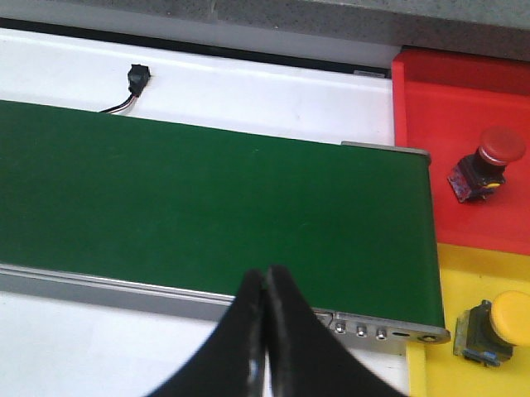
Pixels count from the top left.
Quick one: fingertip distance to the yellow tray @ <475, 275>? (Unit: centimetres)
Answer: 30.5 cm.
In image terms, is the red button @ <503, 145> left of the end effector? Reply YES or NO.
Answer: NO.
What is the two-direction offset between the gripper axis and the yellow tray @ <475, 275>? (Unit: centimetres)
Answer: Right 18.5 cm, down 12.5 cm.
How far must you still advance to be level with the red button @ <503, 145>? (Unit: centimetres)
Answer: 23.7 cm.
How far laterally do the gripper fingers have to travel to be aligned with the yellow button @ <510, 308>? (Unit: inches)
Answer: Right 6.6 in.
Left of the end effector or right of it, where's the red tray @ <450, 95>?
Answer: Right.
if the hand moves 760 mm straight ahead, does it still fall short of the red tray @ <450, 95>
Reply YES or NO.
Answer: NO.
